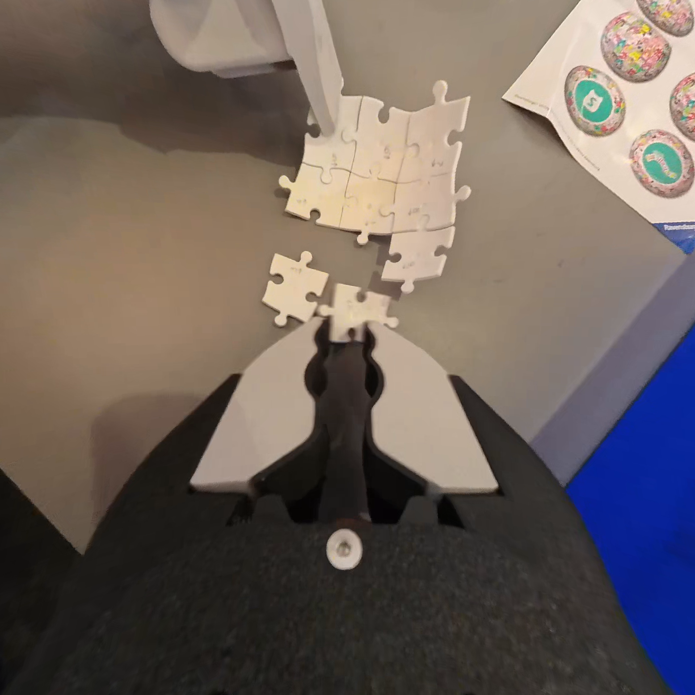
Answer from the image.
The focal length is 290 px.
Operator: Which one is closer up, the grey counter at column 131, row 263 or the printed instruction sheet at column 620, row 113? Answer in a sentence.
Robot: In the depth comparison of the grey counter at column 131, row 263 and the printed instruction sheet at column 620, row 113, the closer one is the grey counter.
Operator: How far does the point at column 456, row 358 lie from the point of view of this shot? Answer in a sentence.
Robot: From the lens, the point at column 456, row 358 is about 15.3 centimetres away.
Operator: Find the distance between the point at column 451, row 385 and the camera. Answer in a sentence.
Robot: The estimated depth of the point at column 451, row 385 from the camera is 9.0 centimetres.
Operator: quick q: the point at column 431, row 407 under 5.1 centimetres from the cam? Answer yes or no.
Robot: No.
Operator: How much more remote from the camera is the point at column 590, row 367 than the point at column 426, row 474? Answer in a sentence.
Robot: How much farther the point at column 590, row 367 is than the point at column 426, row 474 from the camera: 9.6 centimetres.
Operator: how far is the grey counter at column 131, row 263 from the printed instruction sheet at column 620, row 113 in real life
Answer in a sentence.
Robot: The actual distance between the printed instruction sheet at column 620, row 113 and the grey counter at column 131, row 263 is close to 29.7 centimetres.
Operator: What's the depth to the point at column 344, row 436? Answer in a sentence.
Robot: Seen from the camera, the point at column 344, row 436 lies at a depth of 14.1 centimetres.
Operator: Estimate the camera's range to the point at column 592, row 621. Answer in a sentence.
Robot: Seen from the camera, the point at column 592, row 621 lies at a depth of 4.5 centimetres.
